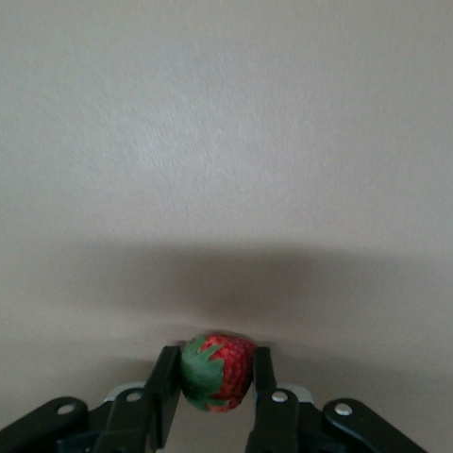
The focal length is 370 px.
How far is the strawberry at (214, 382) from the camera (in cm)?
13.5
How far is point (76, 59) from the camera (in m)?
0.151
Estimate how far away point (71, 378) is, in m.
0.160
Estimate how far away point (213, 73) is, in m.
0.153
